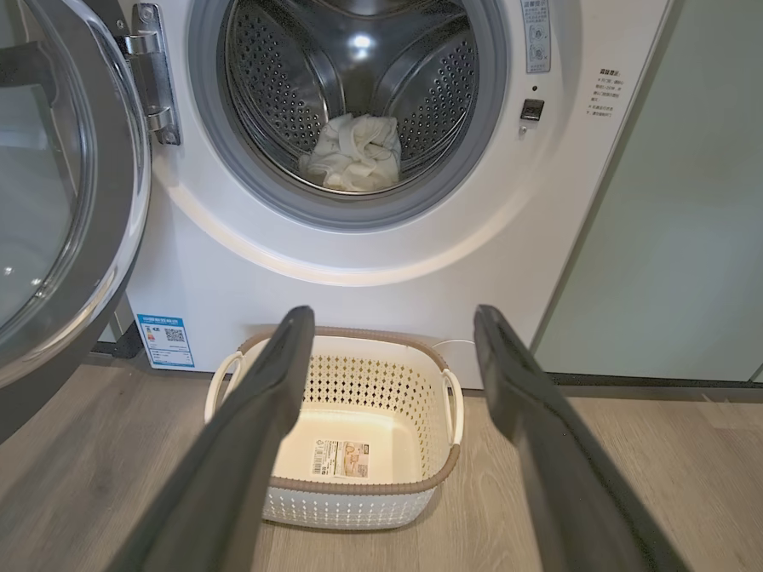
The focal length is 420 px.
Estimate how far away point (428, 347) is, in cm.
58.9
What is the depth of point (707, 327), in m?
0.621
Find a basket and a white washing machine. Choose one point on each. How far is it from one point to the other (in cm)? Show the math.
Basket: at (372, 443), depth ≈ 61.6 cm
White washing machine: at (489, 49), depth ≈ 40.8 cm
Difference across the image ≈ 49.9 cm
Depth difference = 61.6 - 40.8 = 20.8 cm
Straight-line distance = √(difference across the image² + depth difference²) = √(49.9² + 20.8²) = 54.1 cm
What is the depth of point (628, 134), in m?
0.446
